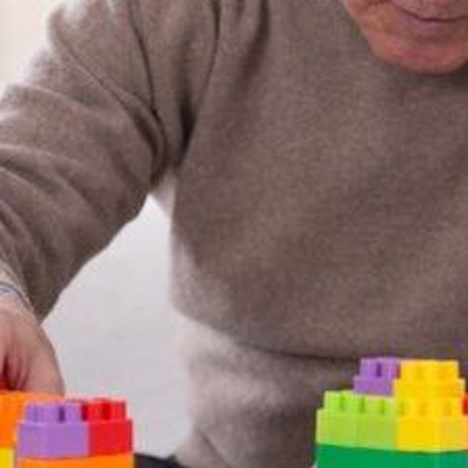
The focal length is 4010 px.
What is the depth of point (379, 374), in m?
1.81
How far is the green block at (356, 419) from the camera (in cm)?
179.7
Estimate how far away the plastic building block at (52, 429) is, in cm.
182.9
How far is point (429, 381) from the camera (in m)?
1.80
